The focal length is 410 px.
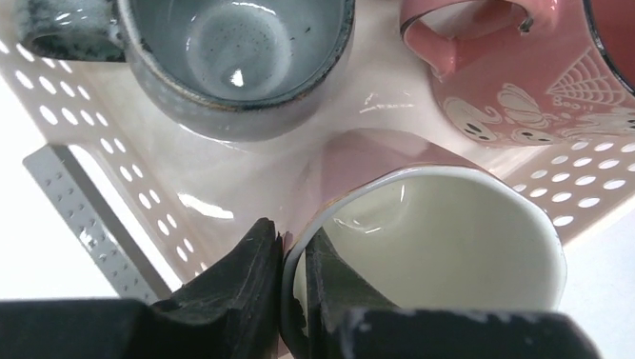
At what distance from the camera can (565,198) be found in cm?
19.7

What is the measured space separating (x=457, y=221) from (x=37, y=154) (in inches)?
6.09

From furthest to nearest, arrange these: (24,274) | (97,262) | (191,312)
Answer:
(24,274)
(97,262)
(191,312)

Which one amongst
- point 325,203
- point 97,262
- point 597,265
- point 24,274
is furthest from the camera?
point 597,265

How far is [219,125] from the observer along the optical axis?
151 millimetres

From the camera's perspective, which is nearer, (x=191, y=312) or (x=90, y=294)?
(x=191, y=312)

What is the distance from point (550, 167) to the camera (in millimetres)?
230

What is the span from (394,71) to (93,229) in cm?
17.2

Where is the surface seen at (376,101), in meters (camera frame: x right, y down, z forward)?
(0.033, -0.044, 0.234)

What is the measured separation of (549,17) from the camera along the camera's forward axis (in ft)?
0.43

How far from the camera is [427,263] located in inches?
6.96

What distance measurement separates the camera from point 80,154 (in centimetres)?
15.3

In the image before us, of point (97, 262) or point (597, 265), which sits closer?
point (97, 262)

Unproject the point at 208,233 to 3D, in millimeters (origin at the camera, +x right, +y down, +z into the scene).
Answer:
(-60, 30, 224)

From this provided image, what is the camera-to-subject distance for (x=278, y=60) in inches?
8.65

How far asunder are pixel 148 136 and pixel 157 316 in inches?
7.57

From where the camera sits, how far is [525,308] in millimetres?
128

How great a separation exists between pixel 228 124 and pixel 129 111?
0.09 metres

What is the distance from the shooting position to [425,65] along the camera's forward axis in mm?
237

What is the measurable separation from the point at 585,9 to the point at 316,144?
137 mm

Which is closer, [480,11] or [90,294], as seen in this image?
[480,11]

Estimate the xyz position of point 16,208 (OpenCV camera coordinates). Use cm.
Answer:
(-15.7, 1.5, 20.9)

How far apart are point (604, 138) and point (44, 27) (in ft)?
0.85
